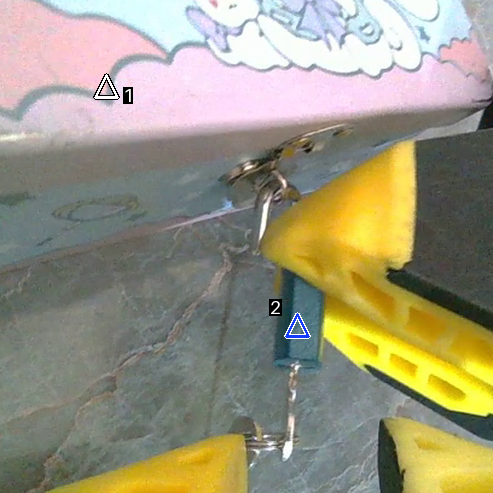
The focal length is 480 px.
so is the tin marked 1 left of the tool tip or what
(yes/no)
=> Yes
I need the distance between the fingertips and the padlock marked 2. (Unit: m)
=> 0.025 metres
